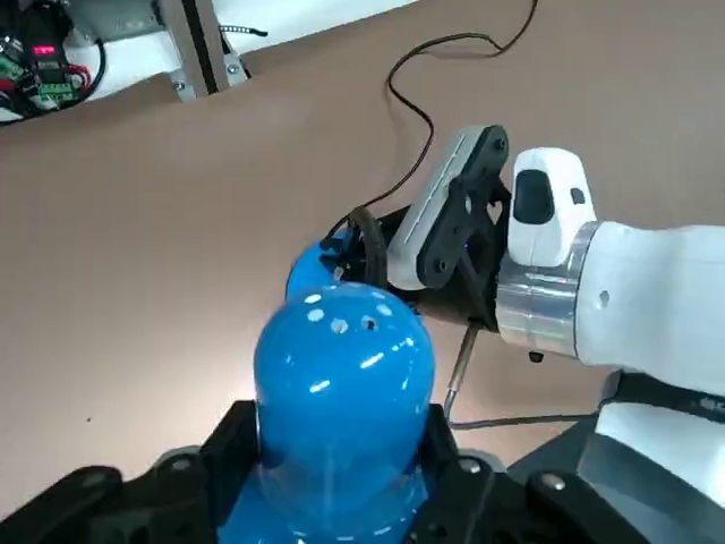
Along the camera's viewing axis, the lampshade at 341,401 is 11.5 centimetres out.
Going straight from the lampshade at 341,401 to point 480,307 covers 18.2 centimetres.
As far as I can tell, point 42,176 is 42.9 centimetres from the camera.
In the real scene, point 542,421 and point 298,190 are separated by 35.4 centimetres, point to point.
As far as I can tell, point 298,190 is 46.8 centimetres from the camera.
The z-distance from the camera to point 104,252 is 42.4 centimetres.
Of point 480,307 and point 462,465, the more remote from the camera is point 480,307.
The distance from the camera to point 385,82 comes out to 51.2 centimetres.
